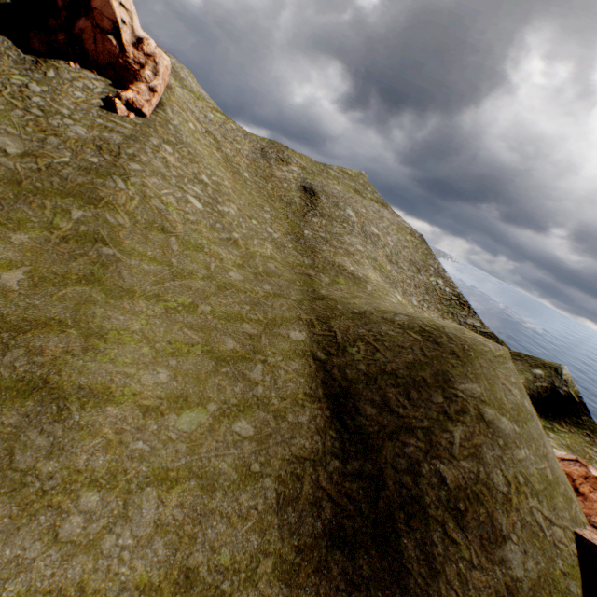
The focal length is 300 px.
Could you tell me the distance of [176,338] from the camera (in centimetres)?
1625

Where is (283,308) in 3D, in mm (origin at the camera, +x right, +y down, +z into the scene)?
(-1114, 709, 21609)

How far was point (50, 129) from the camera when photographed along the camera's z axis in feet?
71.6

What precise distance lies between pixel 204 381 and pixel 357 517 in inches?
361

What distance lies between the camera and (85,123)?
2375 centimetres

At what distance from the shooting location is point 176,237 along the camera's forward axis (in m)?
21.7

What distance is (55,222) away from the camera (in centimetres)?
1711

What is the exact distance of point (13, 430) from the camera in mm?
10727

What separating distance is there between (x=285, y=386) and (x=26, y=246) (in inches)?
611

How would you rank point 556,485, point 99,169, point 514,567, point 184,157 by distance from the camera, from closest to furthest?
point 514,567
point 556,485
point 99,169
point 184,157

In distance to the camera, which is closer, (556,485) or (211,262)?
(556,485)

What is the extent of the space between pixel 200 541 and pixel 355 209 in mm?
41907

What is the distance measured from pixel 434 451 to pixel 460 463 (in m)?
1.25

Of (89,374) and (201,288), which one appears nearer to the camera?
(89,374)

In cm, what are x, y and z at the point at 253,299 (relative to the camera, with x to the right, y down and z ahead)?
(-328, 10, 2167)

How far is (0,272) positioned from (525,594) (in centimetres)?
2693

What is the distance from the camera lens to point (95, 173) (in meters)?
20.6

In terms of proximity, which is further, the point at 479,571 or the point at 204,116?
the point at 204,116

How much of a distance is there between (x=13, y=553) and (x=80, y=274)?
1172 cm

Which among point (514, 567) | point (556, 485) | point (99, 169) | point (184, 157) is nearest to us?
point (514, 567)

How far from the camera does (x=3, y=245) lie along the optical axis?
15.0 metres

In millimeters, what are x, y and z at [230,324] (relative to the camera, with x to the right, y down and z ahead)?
(-4262, 1617, 18812)

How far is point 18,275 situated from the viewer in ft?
47.3
